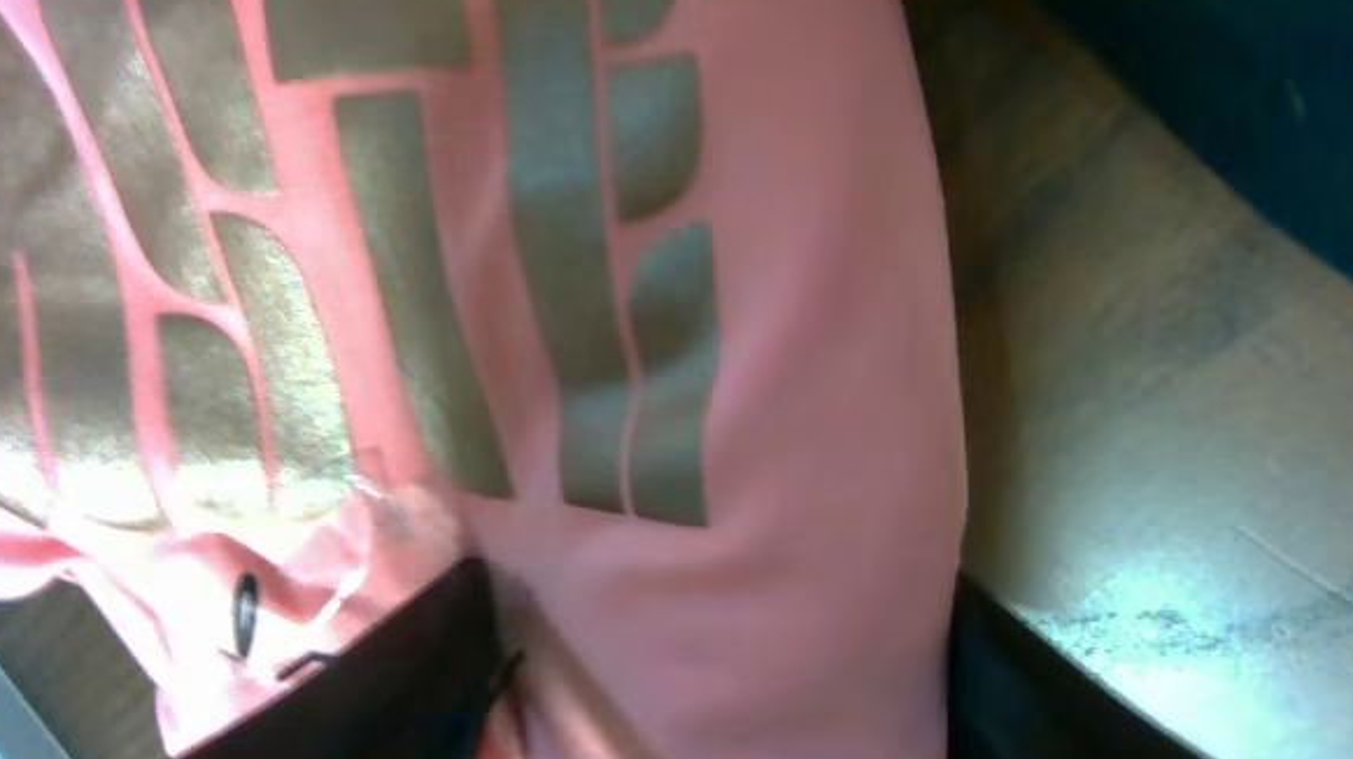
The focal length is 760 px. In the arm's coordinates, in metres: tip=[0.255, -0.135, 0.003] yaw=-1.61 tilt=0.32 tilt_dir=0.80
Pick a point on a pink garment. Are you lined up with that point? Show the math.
Pink garment: pixel (636, 89)
Spot straight below the gripper: (704, 623)
Gap right in the picture ≈ -0.006 m
Gap up in the picture ≈ 0.064 m
Picture right, in the arm's axes = (cos(yaw), sin(yaw)) = (cos(-1.61), sin(-1.61)) = (-0.039, -0.999)
Picture up, in the arm's axes = (-sin(yaw), cos(yaw)) = (0.999, -0.039)
Move = gap right * picture right + gap up * picture up = -0.006 * (-0.039, -0.999) + 0.064 * (0.999, -0.039) = (0.064, 0.003) m
New position = tip + move = (0.255, -0.135) + (0.064, 0.003) = (0.319, -0.132) m
Length of the move = sqrt(0.064^2 + 0.003^2) = 0.064 m
Lined up (within 0.02 m)? 0.064 >= 0.02, so no
